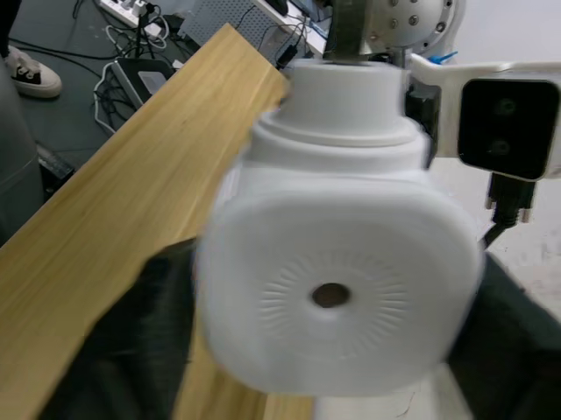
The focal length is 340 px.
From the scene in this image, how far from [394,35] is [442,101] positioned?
8.5 cm

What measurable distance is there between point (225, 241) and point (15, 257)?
0.704 feet

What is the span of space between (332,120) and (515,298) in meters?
0.05

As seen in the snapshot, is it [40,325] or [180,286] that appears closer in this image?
[180,286]

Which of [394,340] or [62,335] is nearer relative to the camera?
[394,340]

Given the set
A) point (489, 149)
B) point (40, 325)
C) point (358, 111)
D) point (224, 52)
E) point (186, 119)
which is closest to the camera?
point (358, 111)

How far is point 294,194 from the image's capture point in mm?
64

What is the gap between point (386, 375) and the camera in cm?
8.3

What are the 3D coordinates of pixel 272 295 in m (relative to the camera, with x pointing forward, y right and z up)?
(0.075, -0.002, -0.019)

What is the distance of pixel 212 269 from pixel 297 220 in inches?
0.82

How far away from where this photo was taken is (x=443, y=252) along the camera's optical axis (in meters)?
0.07

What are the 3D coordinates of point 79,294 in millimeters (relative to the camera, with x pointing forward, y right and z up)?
(225, -135, -56)

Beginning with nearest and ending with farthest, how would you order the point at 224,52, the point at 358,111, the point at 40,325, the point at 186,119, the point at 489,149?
1. the point at 358,111
2. the point at 489,149
3. the point at 40,325
4. the point at 186,119
5. the point at 224,52

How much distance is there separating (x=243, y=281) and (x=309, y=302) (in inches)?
0.63

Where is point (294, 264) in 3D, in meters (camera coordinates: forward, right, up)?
(0.071, 0.003, -0.011)

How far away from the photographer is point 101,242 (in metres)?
0.25

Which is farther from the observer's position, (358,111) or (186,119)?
(186,119)

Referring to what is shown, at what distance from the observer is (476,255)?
0.07 metres

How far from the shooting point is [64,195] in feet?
0.81

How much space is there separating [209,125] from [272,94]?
0.540 ft

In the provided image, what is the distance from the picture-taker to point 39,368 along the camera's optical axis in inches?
7.75

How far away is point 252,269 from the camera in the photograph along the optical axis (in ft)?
0.23

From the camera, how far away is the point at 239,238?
0.220 feet
